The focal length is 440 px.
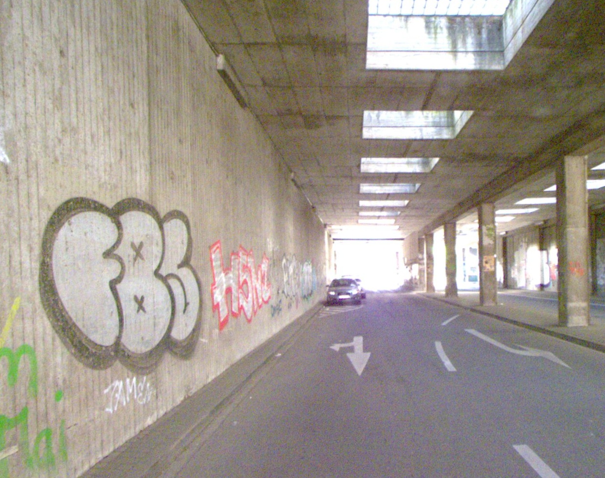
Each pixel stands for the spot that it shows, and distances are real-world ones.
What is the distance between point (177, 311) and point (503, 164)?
36.0ft

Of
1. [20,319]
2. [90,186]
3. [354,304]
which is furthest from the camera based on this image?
[354,304]

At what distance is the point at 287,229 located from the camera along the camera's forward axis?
1401 centimetres

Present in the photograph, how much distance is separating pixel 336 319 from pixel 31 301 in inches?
544

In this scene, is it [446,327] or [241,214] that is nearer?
[241,214]

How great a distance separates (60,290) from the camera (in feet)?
11.3

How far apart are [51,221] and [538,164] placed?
11.6 metres

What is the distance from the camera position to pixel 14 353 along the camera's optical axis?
297cm

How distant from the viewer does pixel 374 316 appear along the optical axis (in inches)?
651

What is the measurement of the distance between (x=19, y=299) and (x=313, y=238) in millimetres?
19105

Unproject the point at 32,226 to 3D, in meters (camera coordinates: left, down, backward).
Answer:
(1.76, -0.07, -3.24)

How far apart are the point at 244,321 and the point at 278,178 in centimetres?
537

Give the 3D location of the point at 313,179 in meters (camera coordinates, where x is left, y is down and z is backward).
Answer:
(-0.48, -2.01, -15.60)

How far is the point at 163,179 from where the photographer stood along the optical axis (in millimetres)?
5249

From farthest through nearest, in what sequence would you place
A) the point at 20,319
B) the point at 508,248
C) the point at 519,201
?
the point at 508,248 > the point at 519,201 > the point at 20,319

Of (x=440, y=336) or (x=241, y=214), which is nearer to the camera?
(x=241, y=214)

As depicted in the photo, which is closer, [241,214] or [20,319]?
[20,319]

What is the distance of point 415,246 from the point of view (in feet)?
121

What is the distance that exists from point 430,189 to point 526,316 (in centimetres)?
625

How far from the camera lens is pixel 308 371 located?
7.66 metres

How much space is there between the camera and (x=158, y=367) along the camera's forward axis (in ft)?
15.8

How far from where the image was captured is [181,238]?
18.5ft

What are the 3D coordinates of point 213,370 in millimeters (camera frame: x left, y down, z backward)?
(1250, 1930, -6530)
